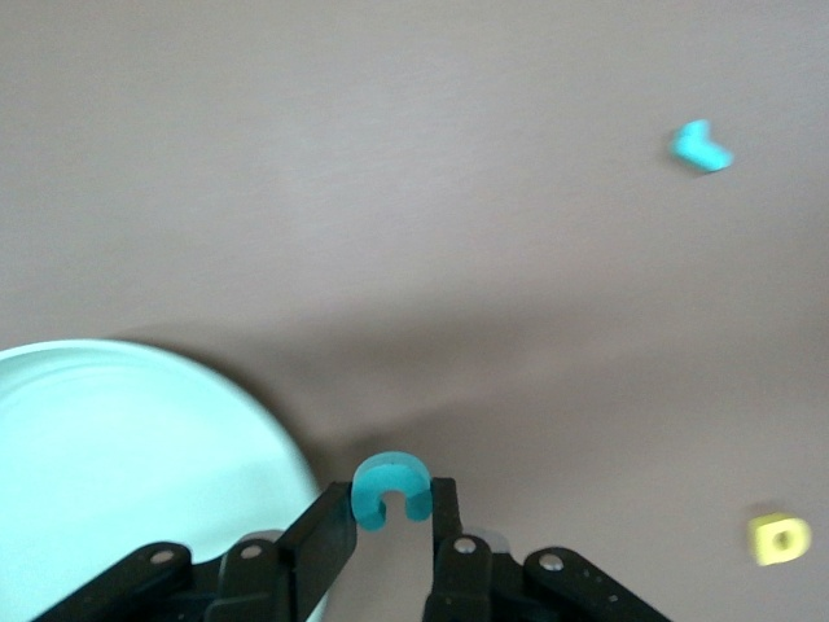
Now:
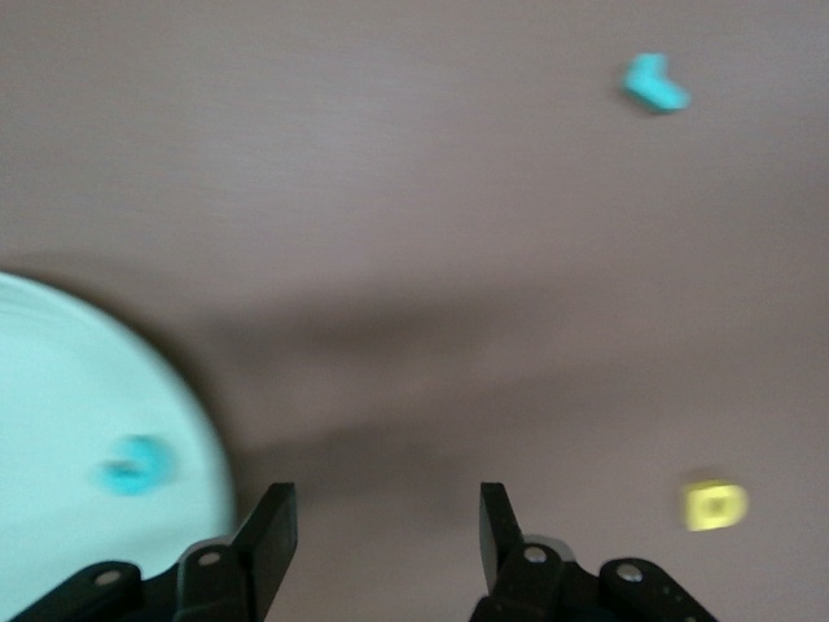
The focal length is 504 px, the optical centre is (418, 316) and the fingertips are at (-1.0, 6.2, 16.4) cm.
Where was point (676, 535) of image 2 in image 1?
[745, 569]
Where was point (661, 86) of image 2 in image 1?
[706, 148]
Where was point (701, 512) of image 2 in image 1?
[767, 546]
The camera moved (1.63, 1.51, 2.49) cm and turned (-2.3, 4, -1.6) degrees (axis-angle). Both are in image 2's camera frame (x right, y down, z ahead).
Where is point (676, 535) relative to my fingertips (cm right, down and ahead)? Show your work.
Same point in image 1: (745, 569)
Lens distortion: small
Without the rotation = (745, 569) rotated by (2.3, -4, 1.6) degrees = (685, 543)
Disparity in x = 685 - 676 = 9 px, too small to triangulate
Estimated depth ≈ 26.2 cm
Right of the camera ≈ 13.6 cm
Down from the camera ≈ 11.5 cm
From the fingertips = (right, down, depth) - fingertips = (13.6, 11.5, 26.2) - (-1.0, 6.2, 16.4) = (14.6, 5.3, 9.8) cm
Is that point where the fingertips would close? no
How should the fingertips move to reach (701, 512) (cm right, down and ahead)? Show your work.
Same point in image 1: (767, 546)
Lens distortion: small
Without the rotation = (767, 546) rotated by (2.3, -4, 1.6) degrees = (706, 521)
Disparity in y = 521 - 512 = 9 px, too small to triangulate
Estimated depth ≈ 25.7 cm
Right of the camera ≈ 14.6 cm
Down from the camera ≈ 10.1 cm
From the fingertips = (right, down, depth) - fingertips = (14.6, 10.1, 25.7) - (-1.0, 6.2, 16.4) = (15.6, 3.9, 9.3) cm
Is that point where the fingertips would close? no
